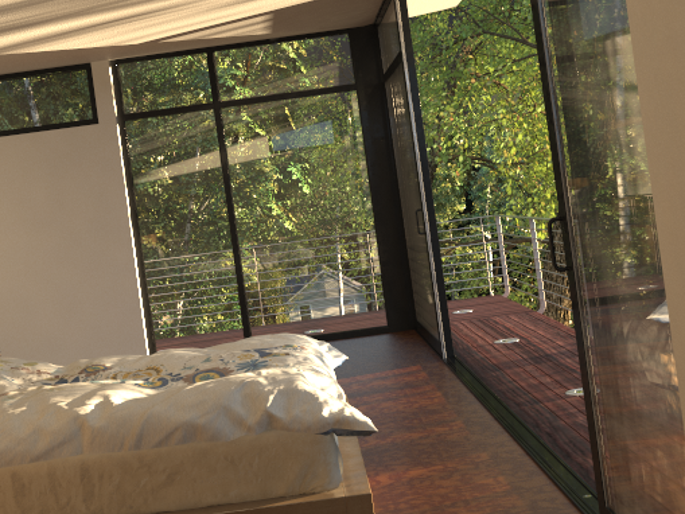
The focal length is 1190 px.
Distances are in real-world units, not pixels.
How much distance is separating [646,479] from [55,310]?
7013 mm

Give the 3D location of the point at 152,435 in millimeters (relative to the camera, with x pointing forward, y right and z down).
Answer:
(3641, -581, 543)

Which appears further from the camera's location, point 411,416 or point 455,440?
point 411,416

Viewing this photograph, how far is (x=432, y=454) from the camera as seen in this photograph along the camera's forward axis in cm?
517

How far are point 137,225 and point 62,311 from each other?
35.9 inches

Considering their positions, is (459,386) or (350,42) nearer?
(459,386)

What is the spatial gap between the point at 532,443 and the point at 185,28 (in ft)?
11.3

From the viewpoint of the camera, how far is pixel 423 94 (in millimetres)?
14767

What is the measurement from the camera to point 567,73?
3387 mm

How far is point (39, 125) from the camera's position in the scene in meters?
9.48

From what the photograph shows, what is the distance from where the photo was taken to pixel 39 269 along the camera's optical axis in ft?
31.0

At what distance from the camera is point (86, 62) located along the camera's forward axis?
933cm

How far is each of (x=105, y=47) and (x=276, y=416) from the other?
13.3ft

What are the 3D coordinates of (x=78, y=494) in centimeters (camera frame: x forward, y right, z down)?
(362, -80, 72)

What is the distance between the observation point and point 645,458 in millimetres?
3162

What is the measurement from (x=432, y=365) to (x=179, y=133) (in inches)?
124

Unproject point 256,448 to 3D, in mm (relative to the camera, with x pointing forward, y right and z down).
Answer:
(3633, -264, 580)

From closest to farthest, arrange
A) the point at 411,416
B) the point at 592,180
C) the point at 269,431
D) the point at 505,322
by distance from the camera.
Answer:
the point at 592,180 < the point at 269,431 < the point at 411,416 < the point at 505,322

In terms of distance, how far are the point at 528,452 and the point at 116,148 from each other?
5.44 m

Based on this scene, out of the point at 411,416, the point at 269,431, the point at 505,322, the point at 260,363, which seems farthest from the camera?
the point at 505,322

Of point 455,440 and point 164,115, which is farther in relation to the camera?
point 164,115

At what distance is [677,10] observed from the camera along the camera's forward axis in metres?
2.30

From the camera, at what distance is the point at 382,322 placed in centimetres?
968
